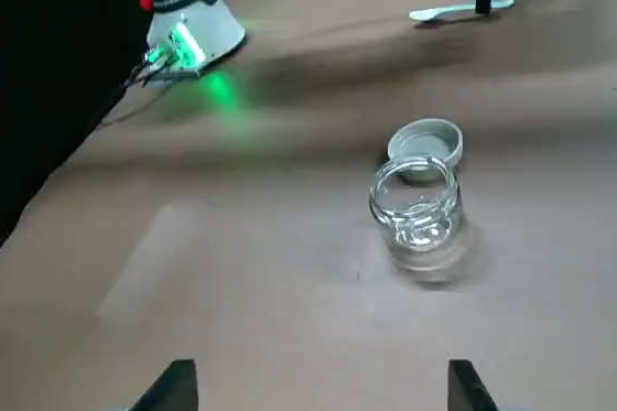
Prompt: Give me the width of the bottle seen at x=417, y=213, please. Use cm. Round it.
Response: About 8 centimeters across.

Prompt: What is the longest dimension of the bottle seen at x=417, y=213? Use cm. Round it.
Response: Around 13 centimeters long.

